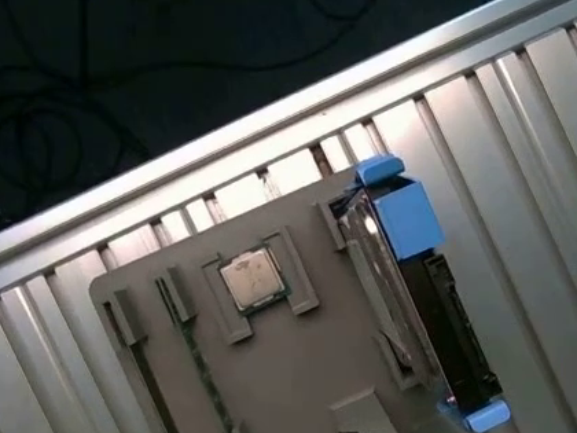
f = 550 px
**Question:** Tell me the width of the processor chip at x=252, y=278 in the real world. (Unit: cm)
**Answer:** 3.4

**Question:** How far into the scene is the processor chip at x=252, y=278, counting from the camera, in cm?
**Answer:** 35.2

